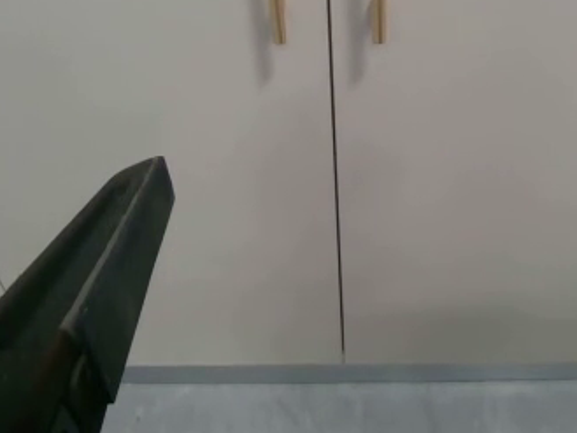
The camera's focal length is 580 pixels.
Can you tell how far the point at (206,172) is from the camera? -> 57.1 cm
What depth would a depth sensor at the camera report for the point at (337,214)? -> 59.2 cm
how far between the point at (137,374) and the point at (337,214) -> 43.4 cm
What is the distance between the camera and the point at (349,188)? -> 56.9 cm
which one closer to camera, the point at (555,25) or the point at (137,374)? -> The point at (555,25)
